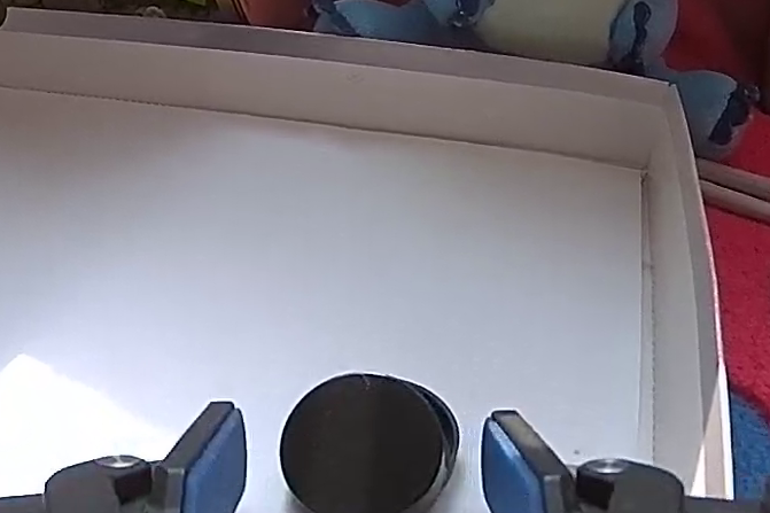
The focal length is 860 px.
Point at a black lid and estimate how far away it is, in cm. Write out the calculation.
Position in the image: (366, 447)
Edge pixels: (280, 456), (455, 456)
Size in pixels = 455 − 280 = 175 px
Actual size ≈ 3.4 cm
Distance from the camera = focal length × actual size / size in pixels = 860 × 3.4 / 175 = 16.7 cm
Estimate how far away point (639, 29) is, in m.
0.27
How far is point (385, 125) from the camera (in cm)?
28.9
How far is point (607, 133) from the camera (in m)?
0.27
